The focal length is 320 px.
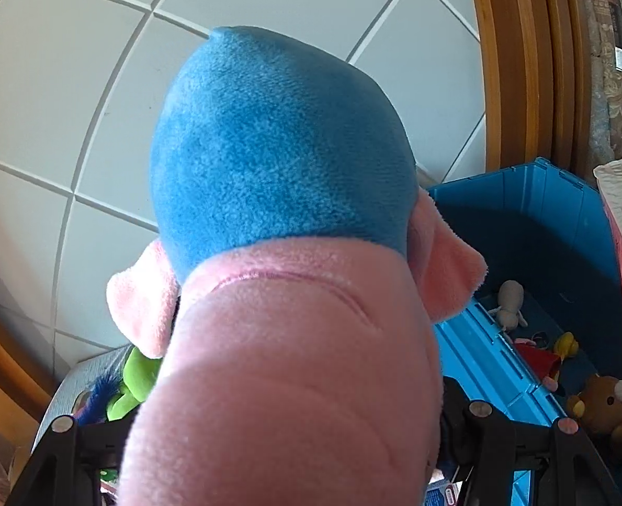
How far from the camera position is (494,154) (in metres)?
0.711

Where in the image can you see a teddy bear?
(609, 408)

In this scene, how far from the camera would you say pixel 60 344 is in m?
0.710

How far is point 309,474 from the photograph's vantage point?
0.040 meters

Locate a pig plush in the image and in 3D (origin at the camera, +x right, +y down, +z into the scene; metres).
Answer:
(282, 222), at (-0.006, -0.007, 0.070)

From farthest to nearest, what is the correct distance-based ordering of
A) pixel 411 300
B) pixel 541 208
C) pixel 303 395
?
1. pixel 541 208
2. pixel 411 300
3. pixel 303 395

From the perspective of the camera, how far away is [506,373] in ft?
0.724

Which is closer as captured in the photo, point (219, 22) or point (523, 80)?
point (219, 22)

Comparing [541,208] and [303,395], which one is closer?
[303,395]

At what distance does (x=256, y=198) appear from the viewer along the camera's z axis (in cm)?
7.1

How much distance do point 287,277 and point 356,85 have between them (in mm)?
58

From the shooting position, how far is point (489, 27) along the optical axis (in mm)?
508

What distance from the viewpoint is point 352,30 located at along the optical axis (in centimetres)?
54.6

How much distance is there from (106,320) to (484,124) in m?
1.146

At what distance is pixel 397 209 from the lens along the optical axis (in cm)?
8.2

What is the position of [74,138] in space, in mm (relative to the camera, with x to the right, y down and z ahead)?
(-483, -239, 497)

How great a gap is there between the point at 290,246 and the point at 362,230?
0.018 metres

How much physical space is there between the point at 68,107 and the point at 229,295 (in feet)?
2.207

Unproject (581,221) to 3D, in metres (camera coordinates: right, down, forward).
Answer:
(0.481, -0.060, 0.420)

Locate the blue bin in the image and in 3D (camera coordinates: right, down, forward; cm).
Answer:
(549,201), at (45.8, -10.3, 49.1)
